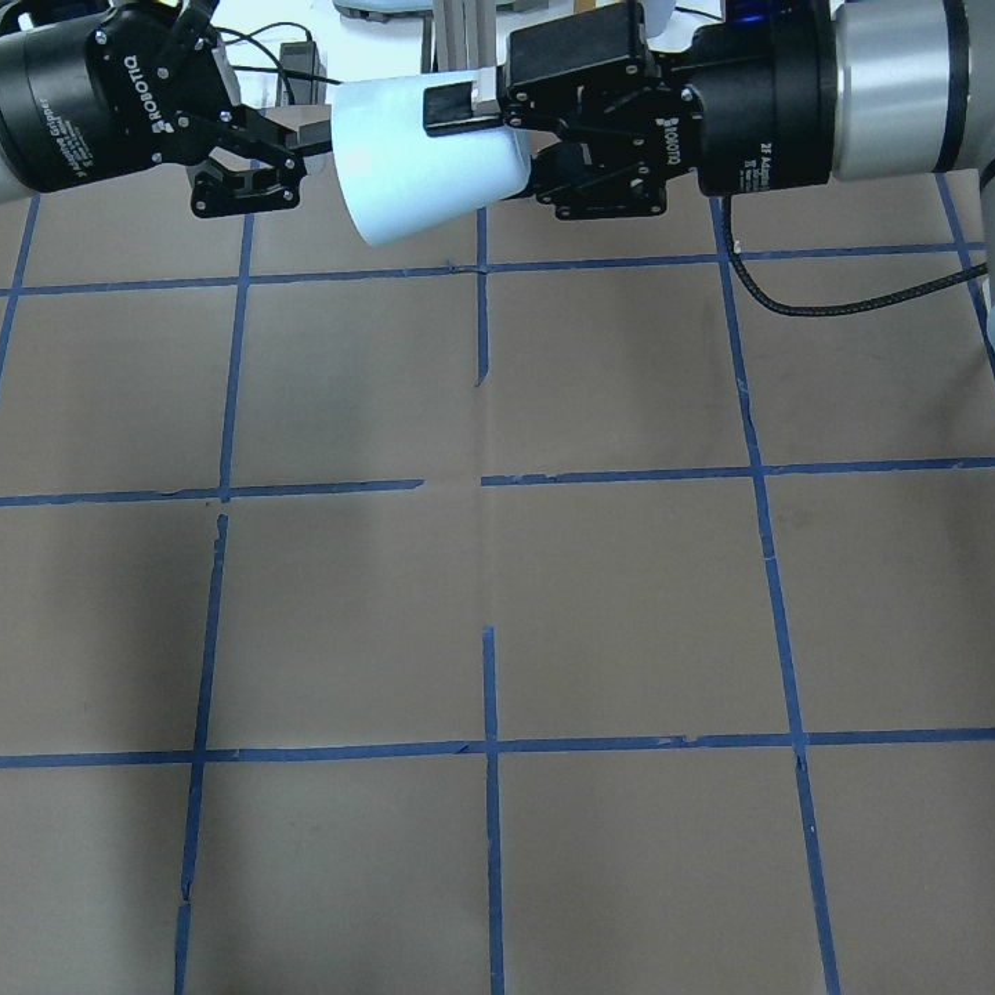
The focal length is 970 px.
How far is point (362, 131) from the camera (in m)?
0.455
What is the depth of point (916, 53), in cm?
39.0
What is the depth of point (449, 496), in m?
0.881
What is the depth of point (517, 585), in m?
0.841
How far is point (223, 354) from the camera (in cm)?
95.8
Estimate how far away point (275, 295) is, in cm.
98.7
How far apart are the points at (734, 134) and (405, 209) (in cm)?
15.5
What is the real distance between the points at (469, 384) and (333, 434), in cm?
13.8
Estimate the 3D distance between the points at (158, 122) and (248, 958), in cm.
59.3
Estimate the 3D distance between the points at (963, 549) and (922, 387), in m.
0.162
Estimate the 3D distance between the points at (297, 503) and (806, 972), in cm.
55.9
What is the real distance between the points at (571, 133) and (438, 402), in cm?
49.8
